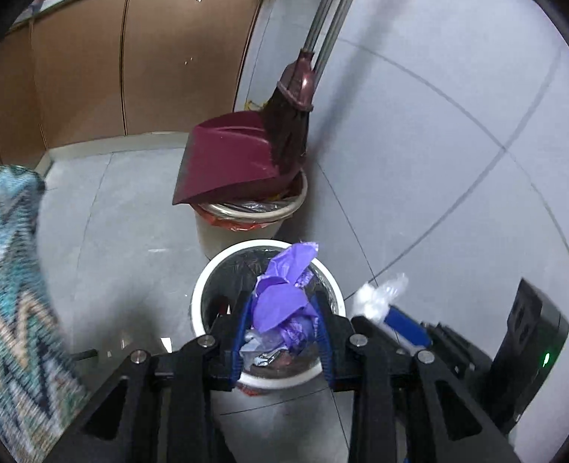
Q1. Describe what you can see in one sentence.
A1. My black gripper holds a crumpled purple wrapper over a round white bin on a grey tiled floor, with a dark red dustpan resting on another bin behind it and a patterned cloth at the left.

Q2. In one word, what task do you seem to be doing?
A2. Tidying

Q3. What's the range from the camera to the point at (289, 109), in inches? Leave out the unit.
A3. 13.1

Q4. What's the distance to the dark red dustpan at (233, 160) from the camera position, in inches? Leave out the unit.
A4. 17.9

Q5. What's the distance to the white bin at (225, 258) from the camera position, in inches? Leave out the unit.
A5. 14.5

Q6. Please tell me the depth of the crumpled purple wrapper at (285, 295) as seen from the camera. Answer in inches. Leave out the unit.
A6. 4.2

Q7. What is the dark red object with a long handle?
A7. A dustpan

